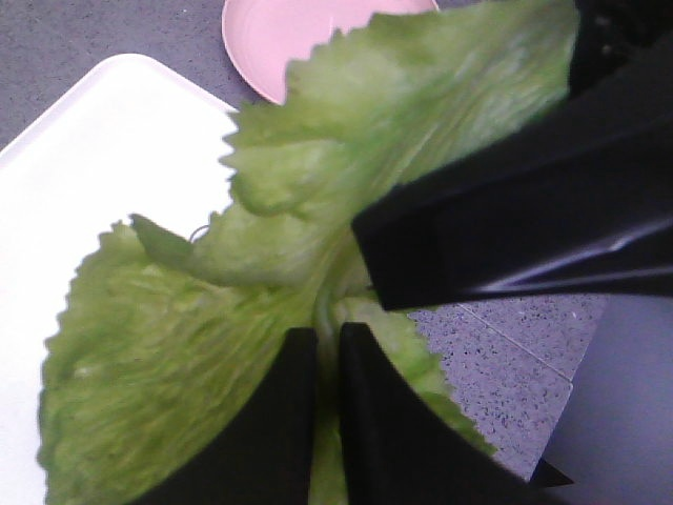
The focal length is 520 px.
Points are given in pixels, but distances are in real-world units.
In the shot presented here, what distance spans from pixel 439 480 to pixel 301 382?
0.033 meters

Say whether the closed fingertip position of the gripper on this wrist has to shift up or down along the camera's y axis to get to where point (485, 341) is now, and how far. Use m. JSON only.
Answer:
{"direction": "down", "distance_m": 0.052}

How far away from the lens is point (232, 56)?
0.436m

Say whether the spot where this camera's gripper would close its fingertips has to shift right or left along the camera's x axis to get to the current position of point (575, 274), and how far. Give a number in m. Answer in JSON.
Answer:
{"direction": "right", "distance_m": 0.048}

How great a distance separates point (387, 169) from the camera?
11.6 cm

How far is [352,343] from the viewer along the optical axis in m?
0.105

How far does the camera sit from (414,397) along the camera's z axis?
0.085 meters

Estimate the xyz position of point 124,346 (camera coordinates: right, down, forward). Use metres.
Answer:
(-0.044, 0.026, 0.115)

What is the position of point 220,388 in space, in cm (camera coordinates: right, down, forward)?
(-2.2, 3.4, 11.3)

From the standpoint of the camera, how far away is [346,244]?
11.8 centimetres

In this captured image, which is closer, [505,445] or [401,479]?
[401,479]

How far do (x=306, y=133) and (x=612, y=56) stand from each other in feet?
0.228

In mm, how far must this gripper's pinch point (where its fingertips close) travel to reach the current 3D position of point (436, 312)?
285

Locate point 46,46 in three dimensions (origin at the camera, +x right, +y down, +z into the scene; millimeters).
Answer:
(-242, -161, 458)

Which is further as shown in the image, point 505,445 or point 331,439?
point 505,445

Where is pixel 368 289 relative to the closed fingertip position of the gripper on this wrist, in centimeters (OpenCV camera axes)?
(1.1, -1.6, 0.3)

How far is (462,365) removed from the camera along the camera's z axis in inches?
14.81

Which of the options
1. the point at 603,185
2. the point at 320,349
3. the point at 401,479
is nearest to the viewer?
the point at 401,479

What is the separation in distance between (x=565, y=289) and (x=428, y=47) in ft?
0.180

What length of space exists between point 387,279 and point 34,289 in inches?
13.77

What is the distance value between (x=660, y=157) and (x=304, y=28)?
0.442 meters

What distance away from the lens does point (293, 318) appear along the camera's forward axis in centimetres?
11.7

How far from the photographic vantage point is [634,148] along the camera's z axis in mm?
84

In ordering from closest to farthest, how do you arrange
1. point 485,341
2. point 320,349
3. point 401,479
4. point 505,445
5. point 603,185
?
point 401,479 < point 603,185 < point 320,349 < point 505,445 < point 485,341

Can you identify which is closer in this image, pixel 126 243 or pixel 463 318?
pixel 126 243

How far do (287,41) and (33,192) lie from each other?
9.75 inches

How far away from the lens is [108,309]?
11.6 cm
